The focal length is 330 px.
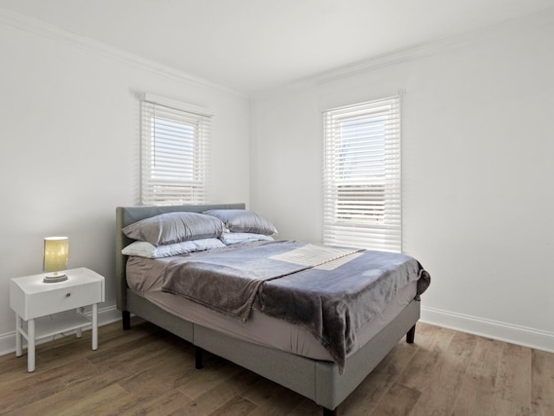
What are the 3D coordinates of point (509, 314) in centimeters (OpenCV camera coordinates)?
(197, 90, 278)

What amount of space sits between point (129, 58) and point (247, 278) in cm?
265

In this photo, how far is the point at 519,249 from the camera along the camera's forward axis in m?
2.73

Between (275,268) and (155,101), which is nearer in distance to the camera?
(275,268)

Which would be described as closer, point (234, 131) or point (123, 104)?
point (123, 104)

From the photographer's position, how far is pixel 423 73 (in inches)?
125

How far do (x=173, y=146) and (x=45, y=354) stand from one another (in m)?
2.28

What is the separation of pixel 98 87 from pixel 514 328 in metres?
4.28

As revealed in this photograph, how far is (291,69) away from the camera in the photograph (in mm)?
3695

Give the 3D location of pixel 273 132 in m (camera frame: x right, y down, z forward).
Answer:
(-0.05, -1.03, 4.41)

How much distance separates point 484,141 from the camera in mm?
2864

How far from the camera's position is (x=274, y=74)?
384 centimetres

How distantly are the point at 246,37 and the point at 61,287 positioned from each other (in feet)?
8.36

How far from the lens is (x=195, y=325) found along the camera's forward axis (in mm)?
2294

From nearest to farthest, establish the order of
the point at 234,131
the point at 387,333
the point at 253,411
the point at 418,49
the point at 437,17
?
1. the point at 253,411
2. the point at 387,333
3. the point at 437,17
4. the point at 418,49
5. the point at 234,131

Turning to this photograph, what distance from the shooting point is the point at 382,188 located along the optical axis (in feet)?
11.4

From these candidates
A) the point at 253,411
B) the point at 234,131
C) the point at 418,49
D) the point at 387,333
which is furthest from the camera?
the point at 234,131

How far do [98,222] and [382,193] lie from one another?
2.86 metres

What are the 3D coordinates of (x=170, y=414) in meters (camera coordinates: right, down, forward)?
(-0.59, 1.16, 1.82)

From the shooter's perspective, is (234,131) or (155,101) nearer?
(155,101)

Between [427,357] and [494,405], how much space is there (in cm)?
59

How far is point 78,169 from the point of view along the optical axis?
2.95 metres

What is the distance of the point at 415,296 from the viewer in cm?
266
